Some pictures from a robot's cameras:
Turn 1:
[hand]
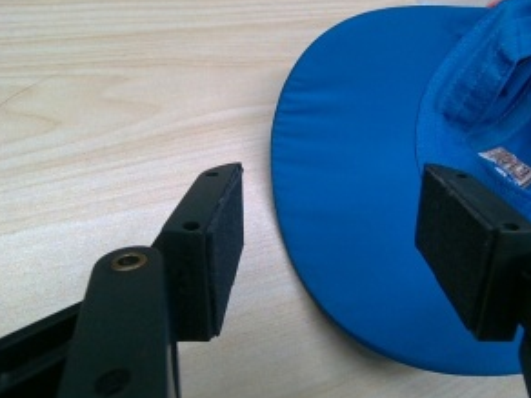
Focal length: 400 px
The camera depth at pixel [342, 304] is 5.5 inches.
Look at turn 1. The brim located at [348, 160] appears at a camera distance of 6.7 inches.
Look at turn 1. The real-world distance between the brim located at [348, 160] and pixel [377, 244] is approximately 1.5 inches.
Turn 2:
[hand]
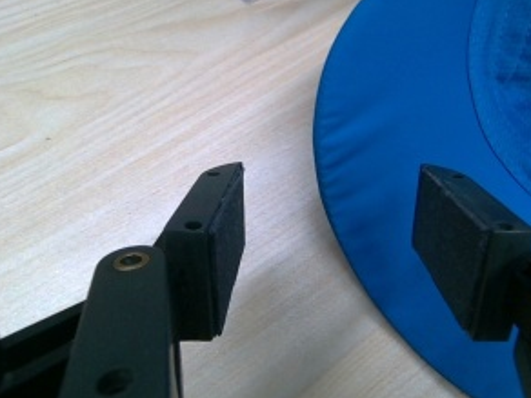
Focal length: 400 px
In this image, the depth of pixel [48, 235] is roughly 5.2 inches.
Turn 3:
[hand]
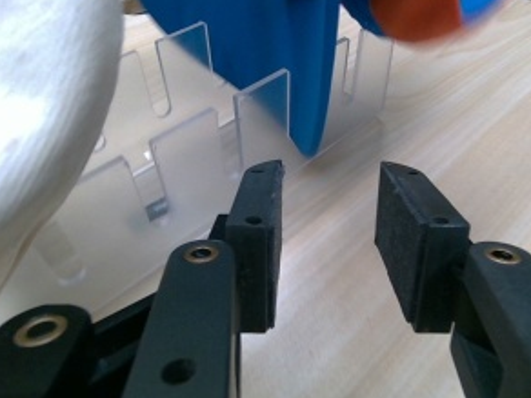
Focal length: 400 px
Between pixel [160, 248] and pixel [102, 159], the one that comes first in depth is pixel [160, 248].
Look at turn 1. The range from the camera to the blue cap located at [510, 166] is 7.1 inches.
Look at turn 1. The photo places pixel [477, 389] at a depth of 5.3 inches.
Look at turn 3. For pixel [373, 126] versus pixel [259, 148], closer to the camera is pixel [259, 148].
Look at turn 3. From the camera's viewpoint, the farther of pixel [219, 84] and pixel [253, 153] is pixel [219, 84].
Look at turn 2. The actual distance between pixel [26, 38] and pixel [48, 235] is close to 3.8 inches.
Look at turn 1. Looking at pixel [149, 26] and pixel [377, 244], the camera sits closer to pixel [377, 244].
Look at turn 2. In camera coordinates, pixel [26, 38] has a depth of 6.9 inches.
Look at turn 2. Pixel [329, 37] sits 6.8 inches from the camera.
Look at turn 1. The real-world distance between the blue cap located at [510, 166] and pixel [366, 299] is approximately 4.1 inches.
